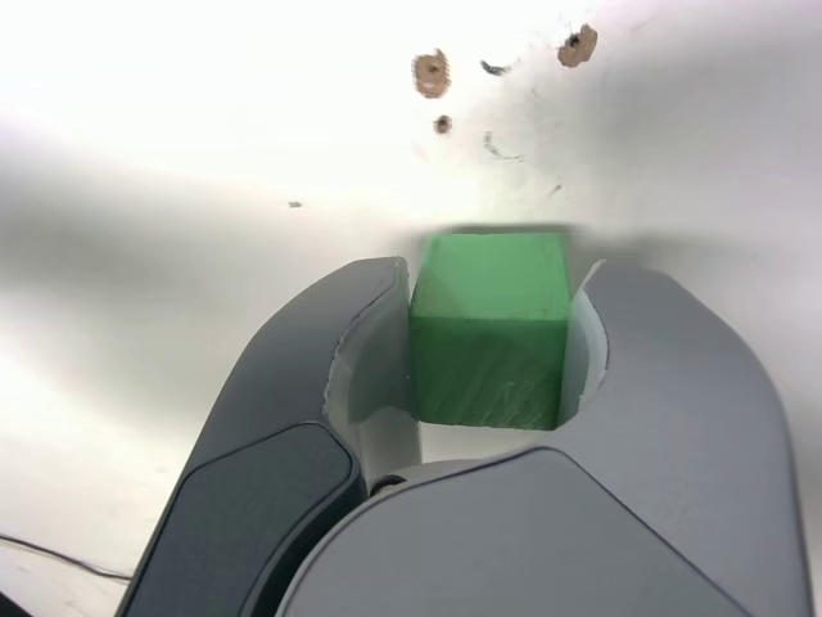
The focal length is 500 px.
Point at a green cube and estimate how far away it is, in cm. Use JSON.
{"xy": [486, 341], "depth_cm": 11.8}
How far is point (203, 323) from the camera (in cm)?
22.2
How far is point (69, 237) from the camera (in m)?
0.21
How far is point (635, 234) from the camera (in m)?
0.16
